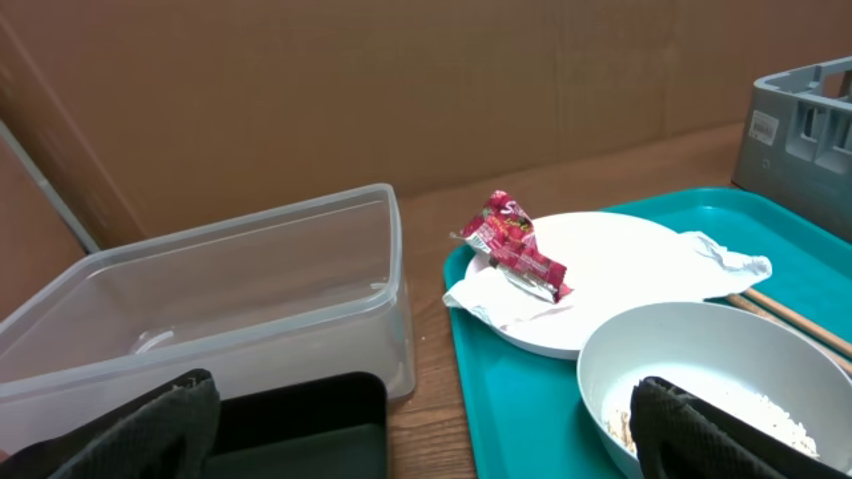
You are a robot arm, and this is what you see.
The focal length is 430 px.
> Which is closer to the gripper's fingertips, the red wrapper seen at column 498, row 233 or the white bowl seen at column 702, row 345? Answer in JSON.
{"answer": "white bowl"}
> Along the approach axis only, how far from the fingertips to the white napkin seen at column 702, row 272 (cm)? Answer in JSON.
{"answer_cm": 19.4}
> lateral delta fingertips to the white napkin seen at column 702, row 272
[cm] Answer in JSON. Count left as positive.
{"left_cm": -19.6}
